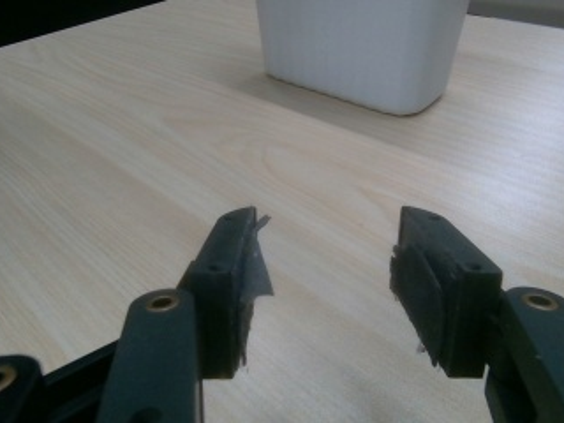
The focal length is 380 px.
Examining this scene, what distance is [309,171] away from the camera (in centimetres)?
22.4

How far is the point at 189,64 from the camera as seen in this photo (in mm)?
351

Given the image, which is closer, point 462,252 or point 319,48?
point 462,252

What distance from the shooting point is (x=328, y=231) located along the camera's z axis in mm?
187

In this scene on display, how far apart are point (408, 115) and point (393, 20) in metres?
0.07

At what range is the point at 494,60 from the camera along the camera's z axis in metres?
0.32

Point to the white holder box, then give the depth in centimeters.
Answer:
(362, 46), 24.4 centimeters

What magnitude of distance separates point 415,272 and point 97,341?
126mm

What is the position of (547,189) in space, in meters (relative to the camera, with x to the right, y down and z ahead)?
(0.142, -0.012, 0.200)

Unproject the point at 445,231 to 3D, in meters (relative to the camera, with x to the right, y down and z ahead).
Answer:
(0.037, 0.005, 0.086)

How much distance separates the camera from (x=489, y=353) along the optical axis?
0.07 metres

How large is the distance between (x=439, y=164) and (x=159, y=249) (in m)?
0.16

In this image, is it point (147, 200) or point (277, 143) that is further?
point (277, 143)

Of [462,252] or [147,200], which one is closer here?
[462,252]

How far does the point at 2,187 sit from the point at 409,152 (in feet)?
0.80

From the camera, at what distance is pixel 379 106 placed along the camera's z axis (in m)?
0.26

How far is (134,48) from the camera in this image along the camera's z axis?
391 millimetres

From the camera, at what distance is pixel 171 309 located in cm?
6.7
